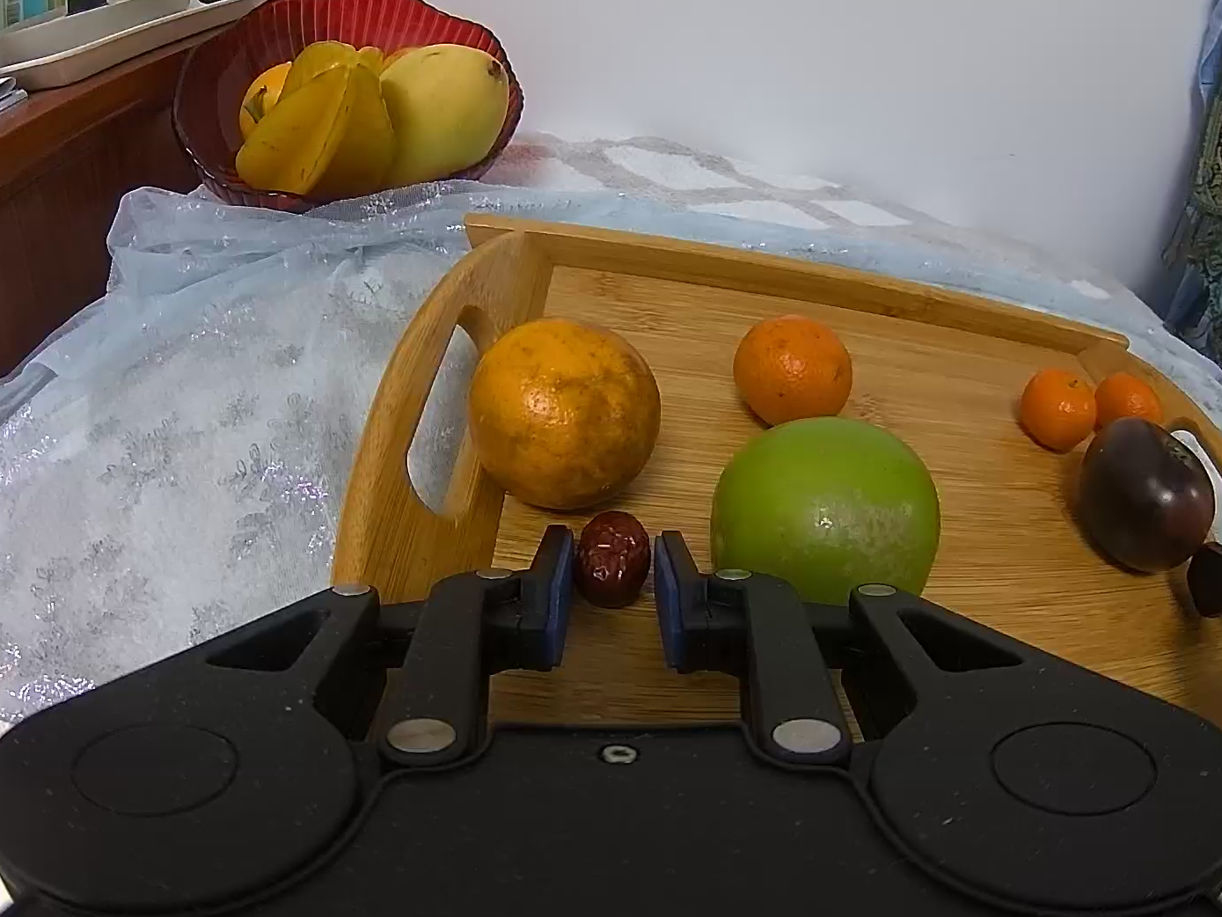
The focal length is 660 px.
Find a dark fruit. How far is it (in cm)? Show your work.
Pixel: (613, 545)
Opposite edges: (610, 607), (615, 511)
Size in pixels = sqrt((615 - 610)^2 + (607 - 511)^2) = 96 px
True size: about 2.4 cm
Depth = focal length * true size / size in pixels = 660 * 2.4 / 96 = 16.5 cm
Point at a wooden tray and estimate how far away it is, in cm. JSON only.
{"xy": [940, 362], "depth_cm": 28.2}
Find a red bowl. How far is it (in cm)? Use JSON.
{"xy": [389, 20], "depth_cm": 39.6}
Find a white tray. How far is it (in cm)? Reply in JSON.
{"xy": [193, 20], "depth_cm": 32.9}
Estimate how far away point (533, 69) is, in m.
0.535
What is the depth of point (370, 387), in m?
0.226
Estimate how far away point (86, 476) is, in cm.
18.3
